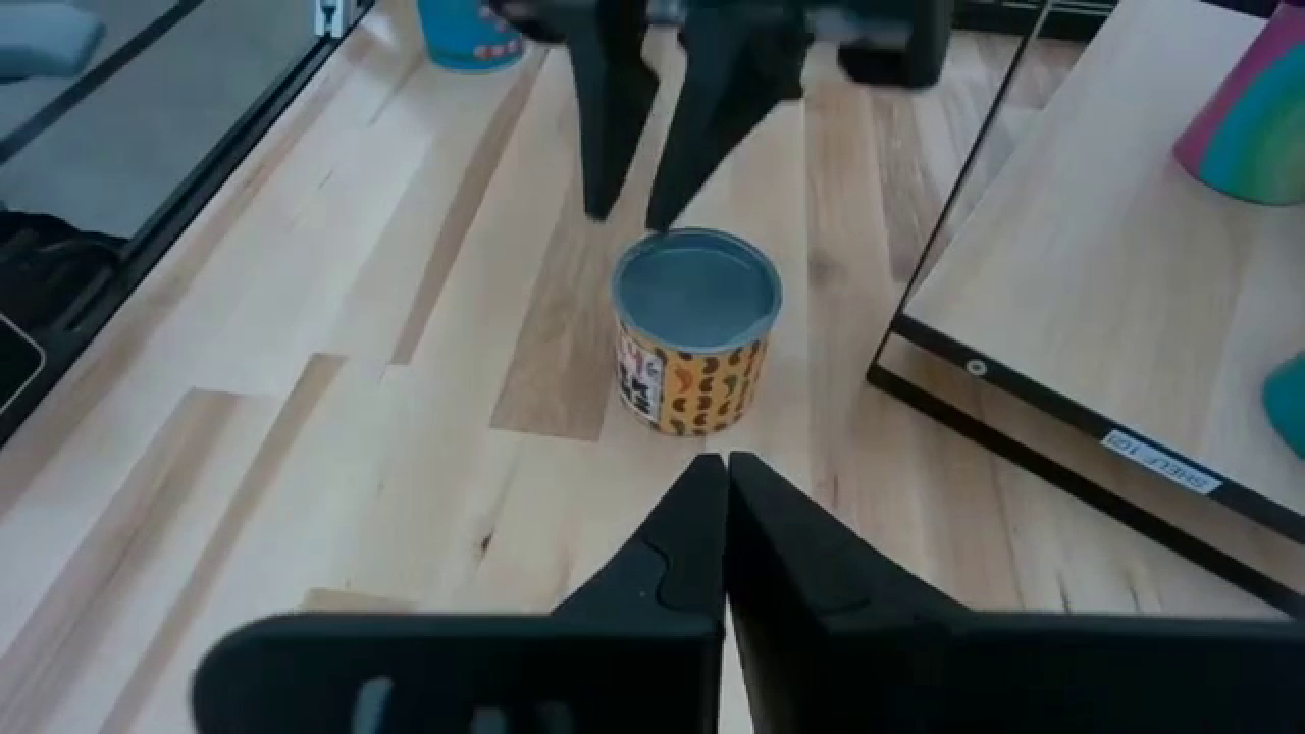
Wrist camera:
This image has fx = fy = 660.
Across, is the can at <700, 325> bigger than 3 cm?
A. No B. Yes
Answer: B
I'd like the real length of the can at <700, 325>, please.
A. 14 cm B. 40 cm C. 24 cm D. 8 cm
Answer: D
